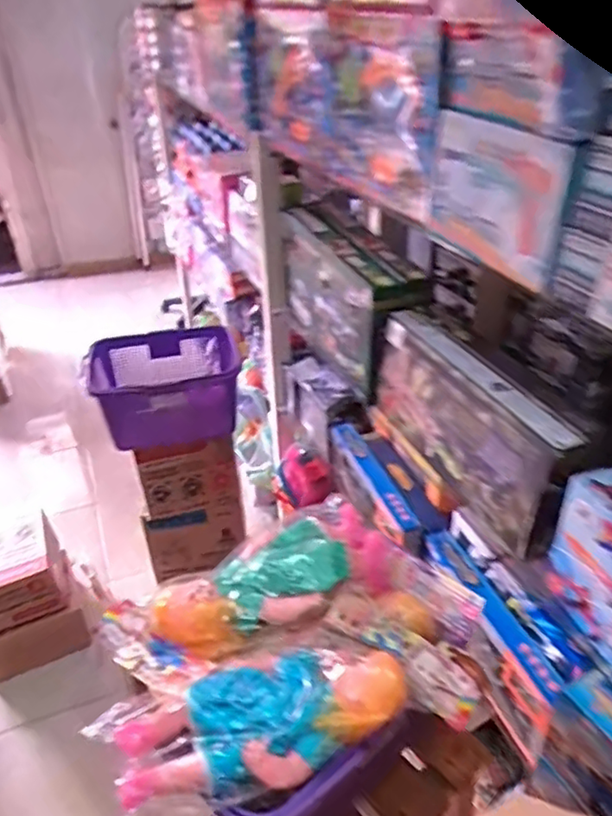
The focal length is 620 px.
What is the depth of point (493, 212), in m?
0.73
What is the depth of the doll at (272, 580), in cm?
82.5
